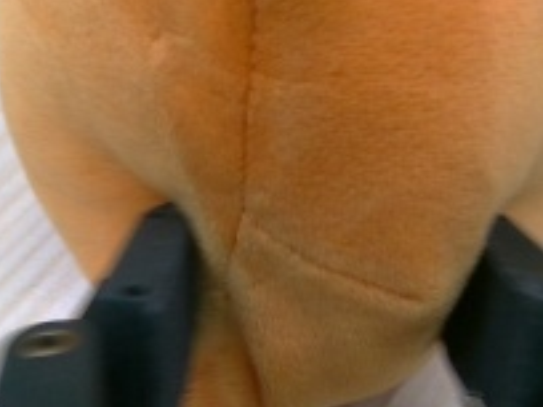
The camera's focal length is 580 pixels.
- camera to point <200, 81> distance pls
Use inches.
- ~2.9 inches.
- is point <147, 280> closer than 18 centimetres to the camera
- Yes.
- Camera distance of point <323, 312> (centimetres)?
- ~8.1 centimetres.
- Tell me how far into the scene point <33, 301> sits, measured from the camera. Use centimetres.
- ~15.2 centimetres.
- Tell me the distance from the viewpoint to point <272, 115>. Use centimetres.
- ~7.2 centimetres.
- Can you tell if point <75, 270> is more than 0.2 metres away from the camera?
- No.
